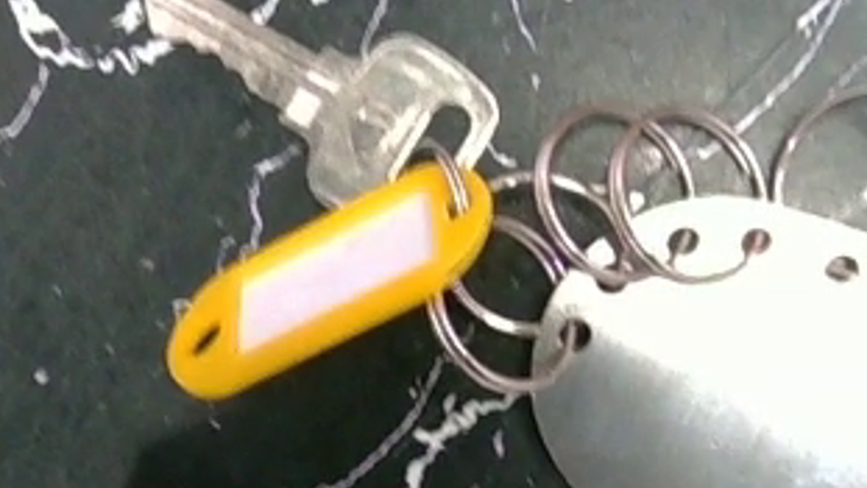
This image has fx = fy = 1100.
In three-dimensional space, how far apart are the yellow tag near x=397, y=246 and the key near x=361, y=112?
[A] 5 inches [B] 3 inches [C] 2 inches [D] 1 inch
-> D
